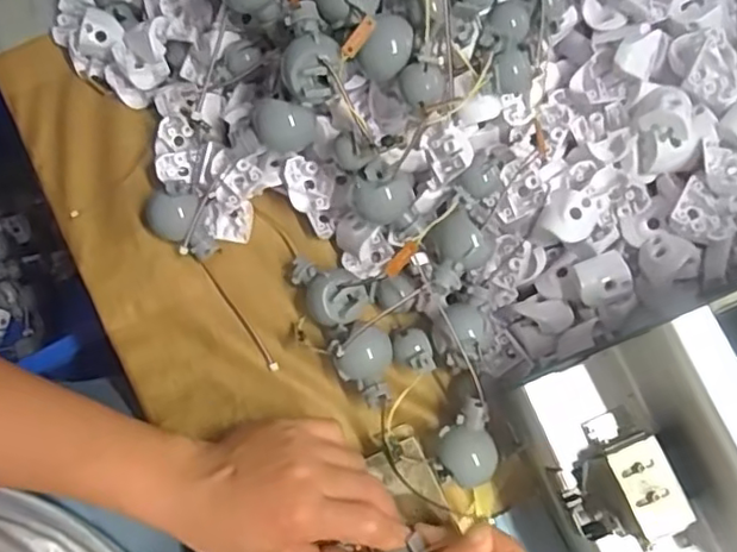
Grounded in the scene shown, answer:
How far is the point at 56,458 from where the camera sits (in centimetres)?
35.5

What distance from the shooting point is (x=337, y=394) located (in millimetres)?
446

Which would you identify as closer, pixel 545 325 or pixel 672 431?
pixel 672 431

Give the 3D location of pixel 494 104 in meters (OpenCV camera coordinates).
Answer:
(0.075, -0.102, 0.414)

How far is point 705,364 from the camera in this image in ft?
1.00

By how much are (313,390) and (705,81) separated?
0.30 metres

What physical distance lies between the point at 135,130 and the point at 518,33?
27.3 centimetres

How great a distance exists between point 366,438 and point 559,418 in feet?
0.42

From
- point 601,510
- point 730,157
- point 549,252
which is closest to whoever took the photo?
point 601,510

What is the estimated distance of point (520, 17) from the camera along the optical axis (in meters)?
0.40

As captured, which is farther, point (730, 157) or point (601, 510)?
point (730, 157)

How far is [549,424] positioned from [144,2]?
39.0cm

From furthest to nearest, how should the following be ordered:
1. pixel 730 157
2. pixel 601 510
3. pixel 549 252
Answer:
1. pixel 549 252
2. pixel 730 157
3. pixel 601 510

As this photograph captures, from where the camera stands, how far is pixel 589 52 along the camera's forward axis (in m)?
0.43

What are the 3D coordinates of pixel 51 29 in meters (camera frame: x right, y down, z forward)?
(-0.236, -0.184, 0.519)

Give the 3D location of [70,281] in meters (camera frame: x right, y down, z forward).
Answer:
(-0.363, 0.006, 0.849)

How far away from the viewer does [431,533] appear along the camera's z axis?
36.8cm

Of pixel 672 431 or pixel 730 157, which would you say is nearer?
pixel 672 431

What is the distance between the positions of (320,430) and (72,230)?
229 millimetres

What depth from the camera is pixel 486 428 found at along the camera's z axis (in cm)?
40.9

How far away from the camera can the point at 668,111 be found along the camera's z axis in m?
0.40

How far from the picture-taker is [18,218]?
879mm
